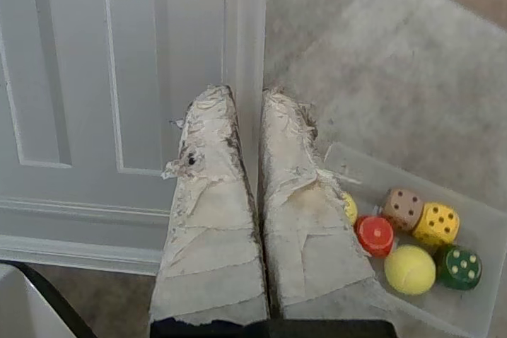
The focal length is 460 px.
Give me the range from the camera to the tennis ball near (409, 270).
62.1 cm
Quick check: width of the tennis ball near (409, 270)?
6.6 cm
